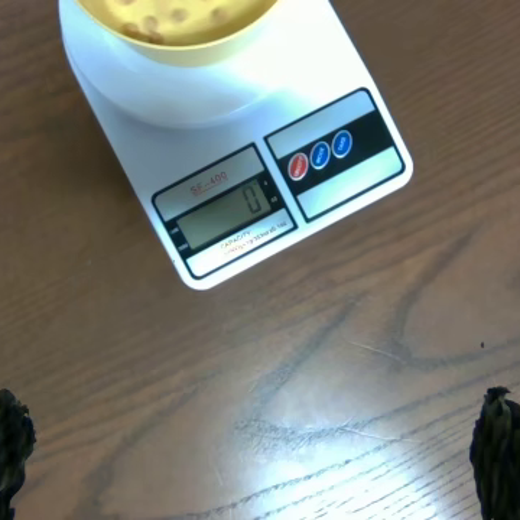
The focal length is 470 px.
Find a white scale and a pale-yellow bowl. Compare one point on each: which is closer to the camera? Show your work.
White scale: at (254, 137), depth ≈ 26.8 cm
Pale-yellow bowl: at (205, 45), depth ≈ 20.8 cm
Compare the depths: 20.8 < 26.8
Answer: pale-yellow bowl
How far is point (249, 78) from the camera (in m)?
0.255
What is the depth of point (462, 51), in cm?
29.4
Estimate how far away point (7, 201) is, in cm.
28.8
